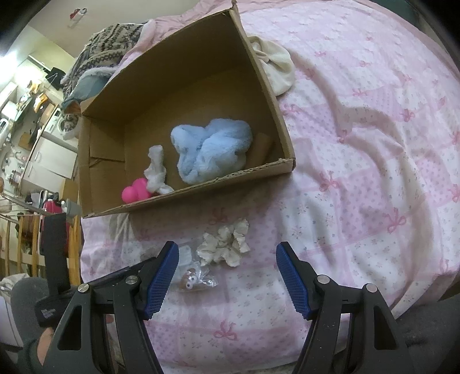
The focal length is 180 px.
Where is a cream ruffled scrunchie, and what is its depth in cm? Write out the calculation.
Position in the image: (226, 248)
Endpoints: (198, 256), (246, 240)
Size in pixels = √((246 - 198)² + (256 - 240)²) = 51 px
Actual size ≈ 4.8 cm
Depth = focal length × actual size / size in pixels = 180 × 4.8 / 51 = 16.9 cm
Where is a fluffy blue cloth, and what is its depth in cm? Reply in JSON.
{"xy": [212, 150], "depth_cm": 16.0}
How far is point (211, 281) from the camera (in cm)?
18.0
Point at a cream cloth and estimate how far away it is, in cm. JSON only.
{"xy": [275, 66], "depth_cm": 21.9}
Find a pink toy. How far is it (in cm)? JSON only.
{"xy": [134, 194], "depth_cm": 24.2}
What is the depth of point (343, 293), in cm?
6.1
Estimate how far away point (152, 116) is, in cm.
26.5
